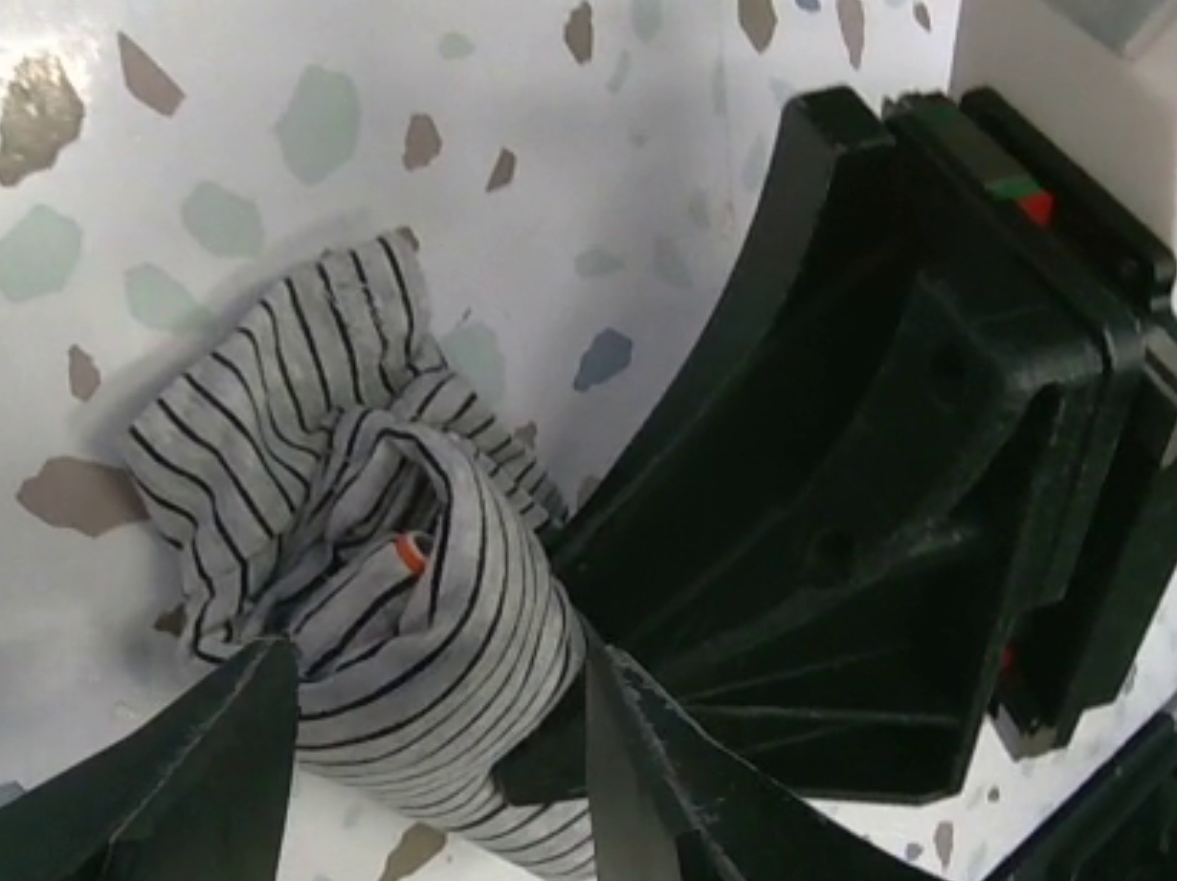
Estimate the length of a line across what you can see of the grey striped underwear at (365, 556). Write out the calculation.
Physical span ≈ 12.3 cm
Edge pixels: (233, 327), (551, 879)
Apparent span = √((551 − 233)² + (879 − 327)²) = 637 px
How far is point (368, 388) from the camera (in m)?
0.202
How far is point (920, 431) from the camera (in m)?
0.141
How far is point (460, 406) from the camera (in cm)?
21.0
